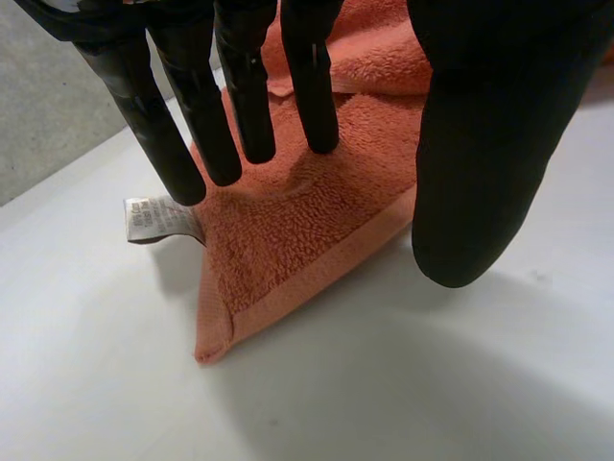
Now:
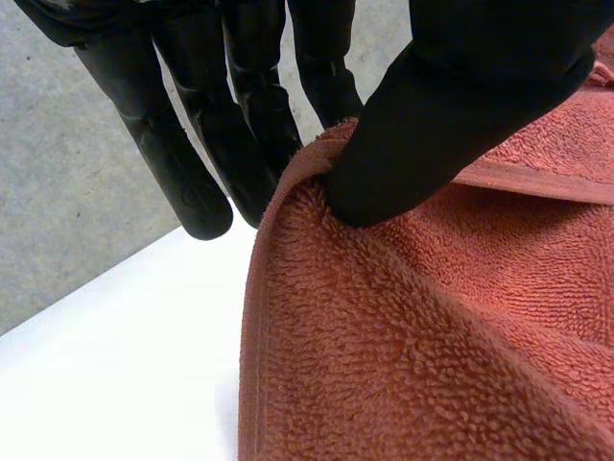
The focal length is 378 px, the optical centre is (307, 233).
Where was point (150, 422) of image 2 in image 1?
[58, 355]
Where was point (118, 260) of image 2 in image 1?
[28, 185]
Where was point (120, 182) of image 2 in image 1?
[13, 85]
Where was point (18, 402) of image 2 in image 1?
out of view
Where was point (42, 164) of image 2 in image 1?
out of view
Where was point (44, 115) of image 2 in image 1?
out of view
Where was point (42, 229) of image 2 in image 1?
out of view
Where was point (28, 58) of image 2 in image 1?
out of view
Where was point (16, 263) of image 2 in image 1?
out of view
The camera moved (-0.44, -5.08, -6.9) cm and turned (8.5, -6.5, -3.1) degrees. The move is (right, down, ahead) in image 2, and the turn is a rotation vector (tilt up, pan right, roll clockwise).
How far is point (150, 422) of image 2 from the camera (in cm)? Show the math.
In image 1: (58, 355)
Lens distortion: small
Corrected for the turn = (58, 355) rotated by (-8.5, 6.5, 3.1) degrees = (96, 397)
Disparity in x = 96 - 150 = -54 px
Pixels from centre = 96 - 307 = -211 px
Depth = (focal length × move right - pixels from centre × move ahead) / disparity = (378 × (-0.44) - (-211) × (-6.9)) / (-54) = (-166.32 - 1455.9) / (-54) = -1622.22 / (-54) = 30.0 cm
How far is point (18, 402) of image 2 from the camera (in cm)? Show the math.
In image 1: out of view, so can't triangulate
Estimated depth ≈ 38.1 cm
